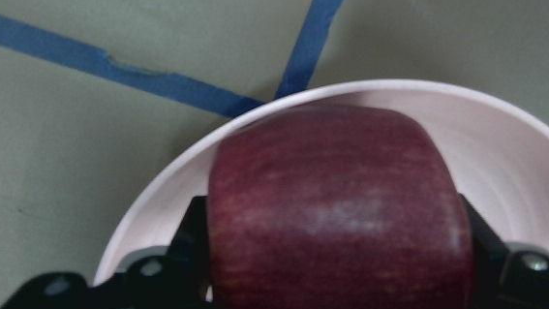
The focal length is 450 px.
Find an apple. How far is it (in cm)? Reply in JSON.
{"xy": [341, 237], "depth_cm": 11.0}
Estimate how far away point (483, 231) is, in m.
0.123
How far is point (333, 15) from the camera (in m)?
0.160
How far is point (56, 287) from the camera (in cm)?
9.7
